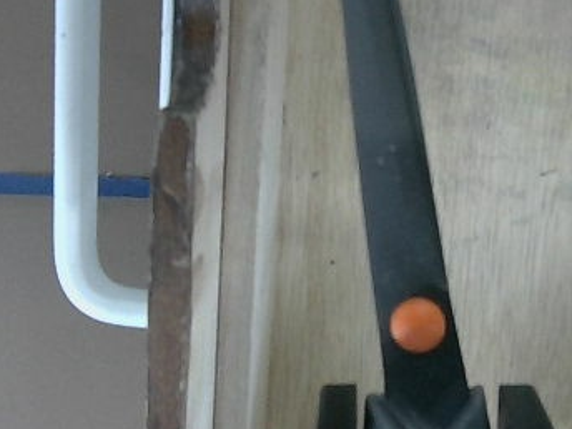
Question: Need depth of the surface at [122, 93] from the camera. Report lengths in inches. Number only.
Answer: 14.0

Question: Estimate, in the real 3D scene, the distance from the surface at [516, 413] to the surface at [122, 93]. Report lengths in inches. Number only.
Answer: 10.3

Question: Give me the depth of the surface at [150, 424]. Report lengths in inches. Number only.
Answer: 7.2

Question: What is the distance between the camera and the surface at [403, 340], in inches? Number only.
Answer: 5.4

